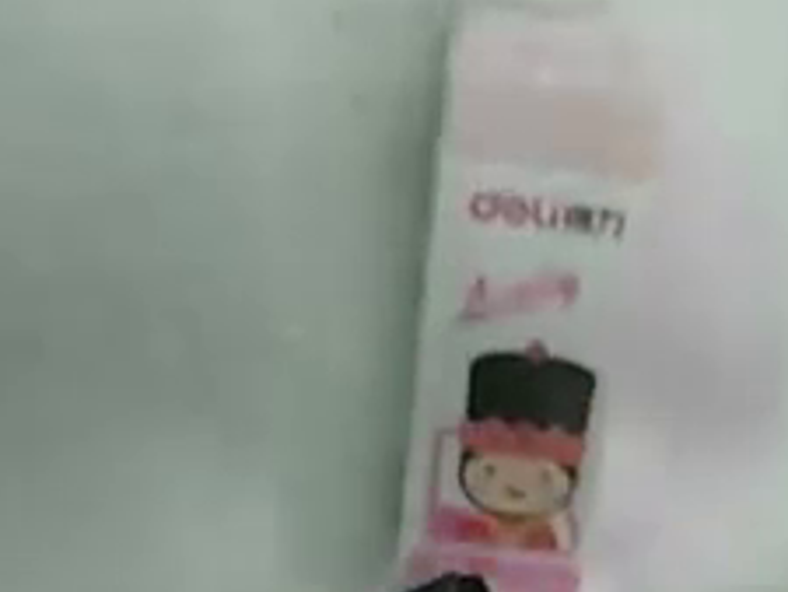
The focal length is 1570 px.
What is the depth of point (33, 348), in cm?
15.7
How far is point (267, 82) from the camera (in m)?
0.144
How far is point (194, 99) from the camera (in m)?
0.146
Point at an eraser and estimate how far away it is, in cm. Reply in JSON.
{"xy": [530, 331], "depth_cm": 14.3}
